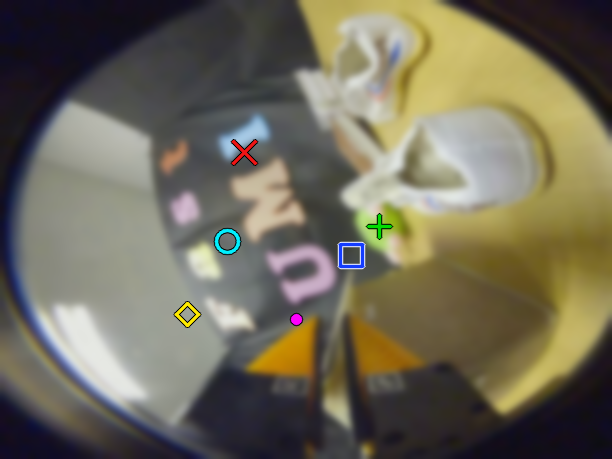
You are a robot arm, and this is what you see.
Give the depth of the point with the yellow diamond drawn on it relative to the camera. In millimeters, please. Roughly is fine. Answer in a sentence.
I'd say 1309 millimeters.
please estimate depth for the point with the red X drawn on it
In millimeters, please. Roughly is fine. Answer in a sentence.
I'd say 1006 millimeters.
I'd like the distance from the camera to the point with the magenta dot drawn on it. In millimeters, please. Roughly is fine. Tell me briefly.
Estimated at 1093 millimeters.
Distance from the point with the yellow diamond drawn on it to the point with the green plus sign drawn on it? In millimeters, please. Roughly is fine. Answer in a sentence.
It's about 1588 millimeters.
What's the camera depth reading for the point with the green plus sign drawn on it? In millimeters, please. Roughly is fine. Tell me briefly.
Close to 469 millimeters.
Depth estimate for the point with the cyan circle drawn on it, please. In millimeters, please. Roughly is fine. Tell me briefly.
1107 millimeters or so.
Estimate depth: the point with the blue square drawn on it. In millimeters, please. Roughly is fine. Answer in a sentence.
The depth is 983 millimeters.
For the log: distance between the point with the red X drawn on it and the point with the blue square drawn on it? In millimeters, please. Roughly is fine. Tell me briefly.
823 millimeters
